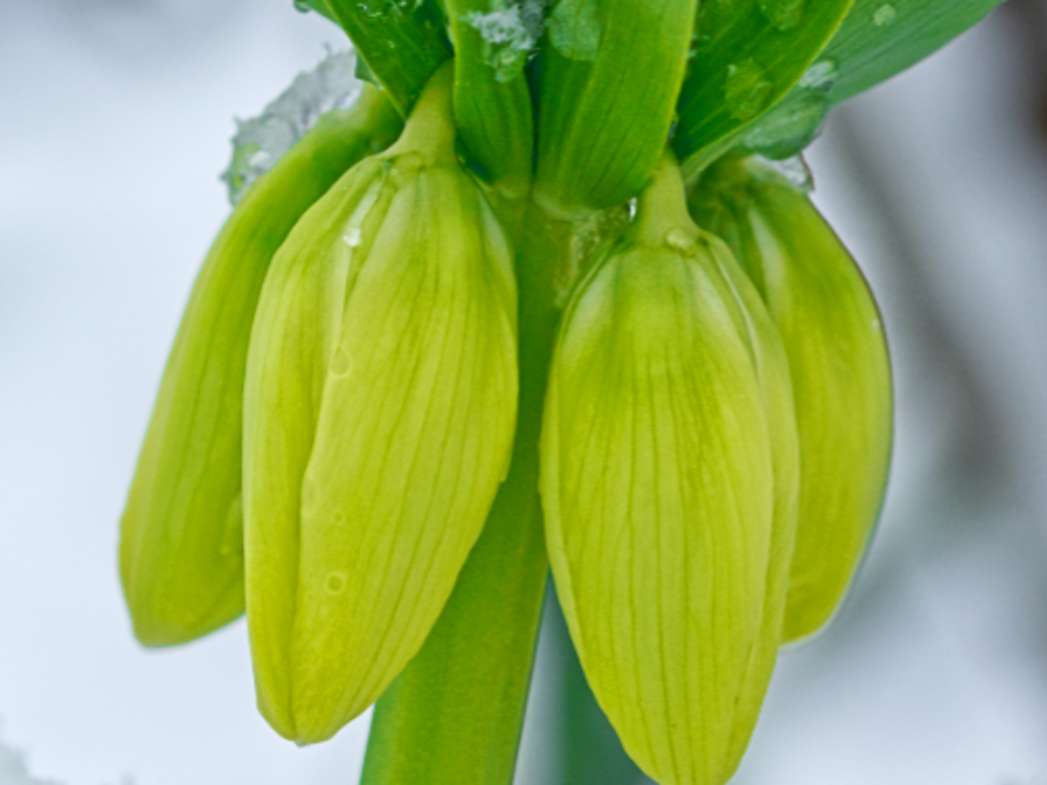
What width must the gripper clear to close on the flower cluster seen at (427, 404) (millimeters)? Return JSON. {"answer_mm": 43}
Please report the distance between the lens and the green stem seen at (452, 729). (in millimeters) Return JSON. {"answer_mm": 198}
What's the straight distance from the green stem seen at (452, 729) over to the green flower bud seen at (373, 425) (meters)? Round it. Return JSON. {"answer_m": 0.02}
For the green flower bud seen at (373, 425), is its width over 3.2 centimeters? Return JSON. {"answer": false}
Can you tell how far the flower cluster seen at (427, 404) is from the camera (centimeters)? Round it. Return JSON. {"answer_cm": 19}
